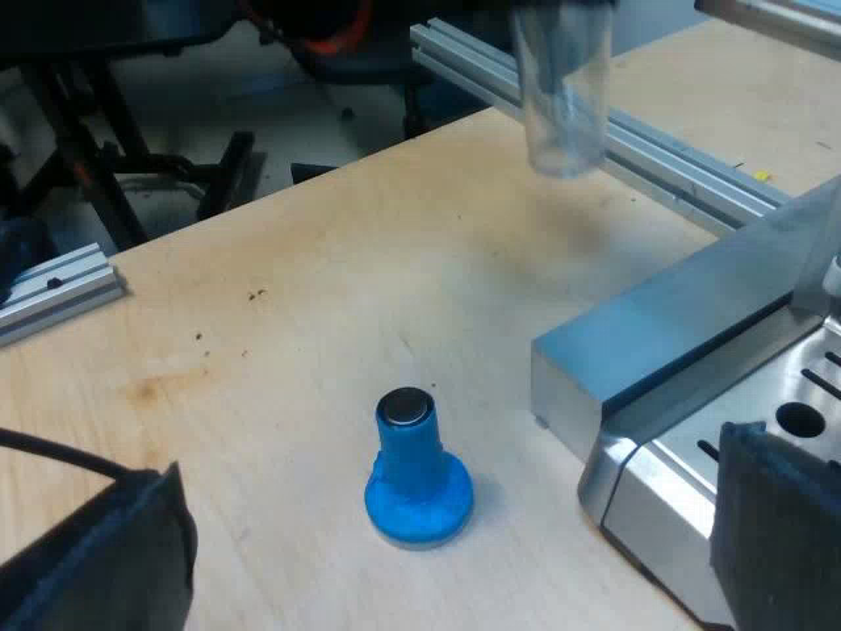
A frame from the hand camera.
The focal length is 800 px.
[request] Can you estimate how wide the blue tamper at 415,468 actually is, in inches? Return JSON.
[reply] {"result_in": 1.7}
[request] Compute the depth of the blue tamper at 415,468 in camera coordinates. Answer in inches. Return JSON.
[reply] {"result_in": 13.6}
[request] Looking at this photo, is the espresso machine at 683,354 or the rail at 683,153 farther from where the picture was taken? Return JSON.
[reply] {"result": "rail"}
